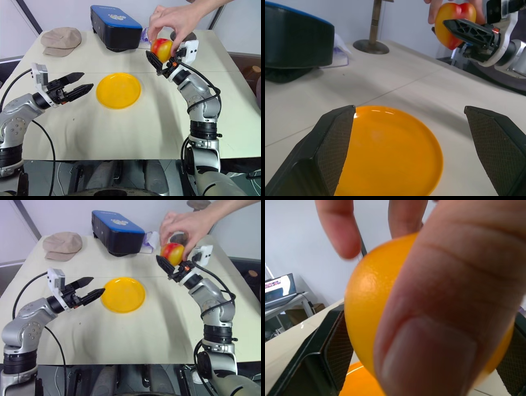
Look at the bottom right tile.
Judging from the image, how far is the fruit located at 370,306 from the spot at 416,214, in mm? 72 mm
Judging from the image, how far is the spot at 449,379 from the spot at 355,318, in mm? 37 mm
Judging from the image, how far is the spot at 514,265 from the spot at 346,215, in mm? 79 mm
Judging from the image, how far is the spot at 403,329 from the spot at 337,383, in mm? 40 mm
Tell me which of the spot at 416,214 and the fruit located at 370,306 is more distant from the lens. The spot at 416,214
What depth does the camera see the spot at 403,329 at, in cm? 4.6 cm
